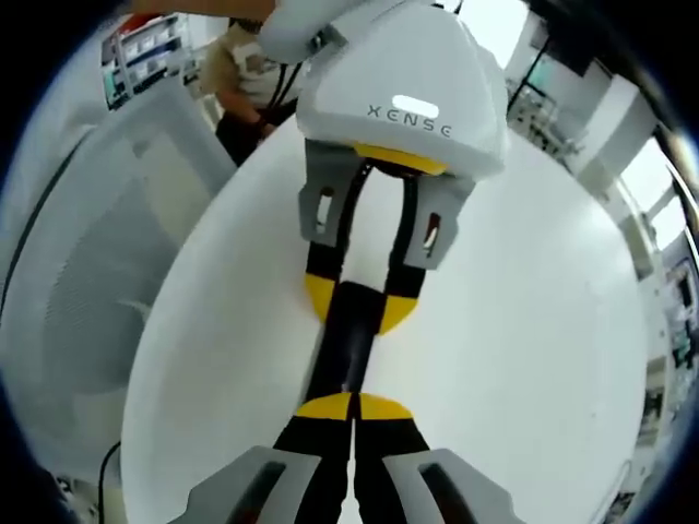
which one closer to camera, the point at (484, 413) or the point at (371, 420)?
The point at (371, 420).
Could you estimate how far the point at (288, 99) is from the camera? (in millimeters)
669 millimetres.
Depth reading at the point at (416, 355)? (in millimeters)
182 millimetres.
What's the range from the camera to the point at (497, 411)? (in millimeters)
166 millimetres.
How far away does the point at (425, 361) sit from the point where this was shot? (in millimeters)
180 millimetres.
